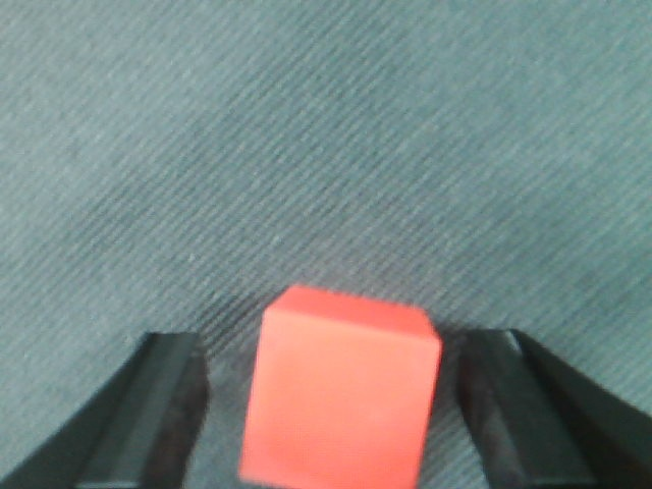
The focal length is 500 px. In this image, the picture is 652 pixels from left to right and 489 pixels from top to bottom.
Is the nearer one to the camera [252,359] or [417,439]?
[417,439]

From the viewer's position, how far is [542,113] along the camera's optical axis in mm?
108

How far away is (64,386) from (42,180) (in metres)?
0.048

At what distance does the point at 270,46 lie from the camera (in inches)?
4.40

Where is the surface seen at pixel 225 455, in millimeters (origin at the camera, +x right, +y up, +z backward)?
(-23, -52, -116)

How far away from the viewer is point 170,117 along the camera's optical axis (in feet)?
0.374

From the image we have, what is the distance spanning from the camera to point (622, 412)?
7.7cm

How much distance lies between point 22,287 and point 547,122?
0.123m

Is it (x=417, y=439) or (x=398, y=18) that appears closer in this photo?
(x=417, y=439)

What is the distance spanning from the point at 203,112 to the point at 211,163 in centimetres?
1.1

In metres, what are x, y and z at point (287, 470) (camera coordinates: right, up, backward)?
(-0.006, -0.042, -0.088)

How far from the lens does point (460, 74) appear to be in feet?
0.357

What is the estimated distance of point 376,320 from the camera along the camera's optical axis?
9.4 cm

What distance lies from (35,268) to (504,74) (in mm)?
113

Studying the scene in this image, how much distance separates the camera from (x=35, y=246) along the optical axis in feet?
0.386

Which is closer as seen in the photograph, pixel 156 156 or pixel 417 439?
pixel 417 439

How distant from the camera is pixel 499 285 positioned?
11.0 cm

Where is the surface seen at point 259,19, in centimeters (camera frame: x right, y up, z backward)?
(-1.4, 4.6, -11.2)

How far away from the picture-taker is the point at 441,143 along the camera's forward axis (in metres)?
0.110

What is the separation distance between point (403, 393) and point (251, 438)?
28 mm
